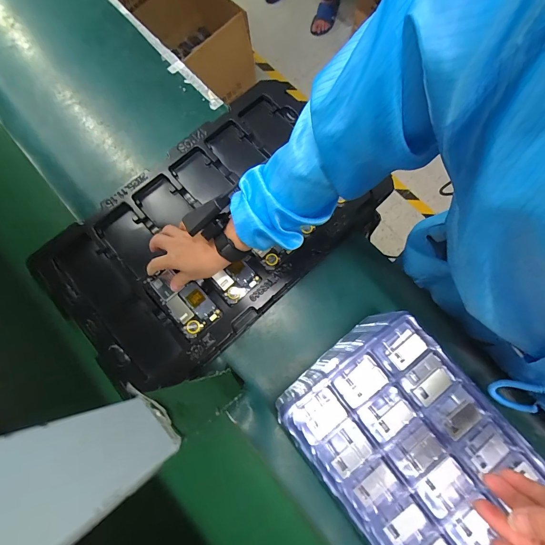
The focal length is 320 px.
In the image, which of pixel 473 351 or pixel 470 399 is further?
pixel 473 351

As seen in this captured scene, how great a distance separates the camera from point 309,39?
174.3 cm

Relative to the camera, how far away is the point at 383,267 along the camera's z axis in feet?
1.759

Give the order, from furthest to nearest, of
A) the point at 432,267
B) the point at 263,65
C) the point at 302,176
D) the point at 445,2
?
the point at 263,65 > the point at 432,267 > the point at 302,176 > the point at 445,2

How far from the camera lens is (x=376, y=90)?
0.221m

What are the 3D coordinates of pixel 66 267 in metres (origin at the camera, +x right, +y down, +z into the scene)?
(-0.345, -0.008, 0.530)

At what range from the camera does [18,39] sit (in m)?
0.717

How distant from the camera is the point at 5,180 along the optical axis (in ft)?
2.387

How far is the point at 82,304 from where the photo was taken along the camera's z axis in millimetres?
520

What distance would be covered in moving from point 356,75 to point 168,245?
0.350m

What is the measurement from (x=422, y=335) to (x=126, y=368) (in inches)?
16.71

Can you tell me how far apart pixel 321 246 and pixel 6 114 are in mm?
659

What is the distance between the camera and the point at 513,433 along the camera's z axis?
36.4 centimetres

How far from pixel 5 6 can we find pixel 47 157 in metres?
0.446

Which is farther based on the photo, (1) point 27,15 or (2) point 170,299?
(1) point 27,15

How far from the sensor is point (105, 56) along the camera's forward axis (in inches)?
26.57

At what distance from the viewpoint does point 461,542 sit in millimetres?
344

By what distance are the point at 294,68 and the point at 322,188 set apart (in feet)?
5.413

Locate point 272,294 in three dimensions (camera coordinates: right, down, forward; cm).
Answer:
(0.0, 3.6, 51.3)

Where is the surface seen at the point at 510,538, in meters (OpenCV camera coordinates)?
(0.188, 0.209, 0.249)

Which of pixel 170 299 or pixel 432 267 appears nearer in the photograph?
pixel 432 267

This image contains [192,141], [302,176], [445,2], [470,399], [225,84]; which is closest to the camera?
[445,2]

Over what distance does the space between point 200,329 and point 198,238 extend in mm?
148
